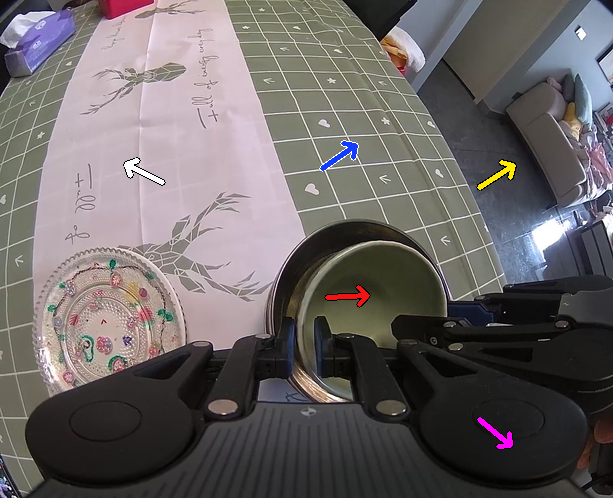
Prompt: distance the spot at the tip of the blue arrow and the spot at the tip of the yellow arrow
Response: Roughly 2.219 m.

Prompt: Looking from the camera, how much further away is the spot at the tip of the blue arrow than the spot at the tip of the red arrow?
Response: 0.156 m, approximately.

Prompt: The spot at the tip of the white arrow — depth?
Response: It's roughly 0.261 m from the lens.

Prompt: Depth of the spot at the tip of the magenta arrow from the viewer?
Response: It's 0.037 m away.

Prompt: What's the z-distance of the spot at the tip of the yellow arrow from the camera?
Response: Estimated at 1.774 m.

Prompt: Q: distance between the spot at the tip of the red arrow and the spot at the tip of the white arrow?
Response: Somewhere around 0.284 m.

